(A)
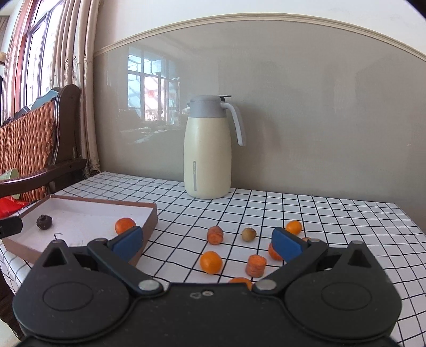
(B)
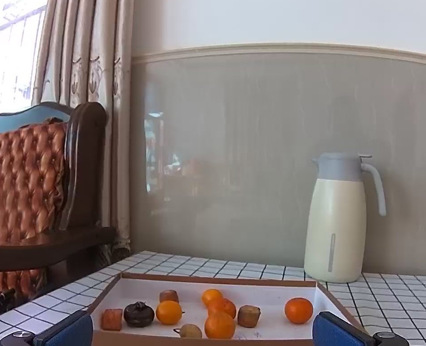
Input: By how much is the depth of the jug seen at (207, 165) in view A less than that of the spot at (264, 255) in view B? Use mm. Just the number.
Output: 323
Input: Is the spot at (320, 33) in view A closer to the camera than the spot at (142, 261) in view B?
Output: Yep.
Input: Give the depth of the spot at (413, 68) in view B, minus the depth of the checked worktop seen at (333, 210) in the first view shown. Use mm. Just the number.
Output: 289
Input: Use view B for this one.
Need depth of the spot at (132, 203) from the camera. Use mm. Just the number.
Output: 935
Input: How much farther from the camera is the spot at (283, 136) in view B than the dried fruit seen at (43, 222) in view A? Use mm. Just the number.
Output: 494
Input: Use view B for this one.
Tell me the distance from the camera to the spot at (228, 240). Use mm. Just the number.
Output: 855
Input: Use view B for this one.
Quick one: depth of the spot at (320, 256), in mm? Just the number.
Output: 662
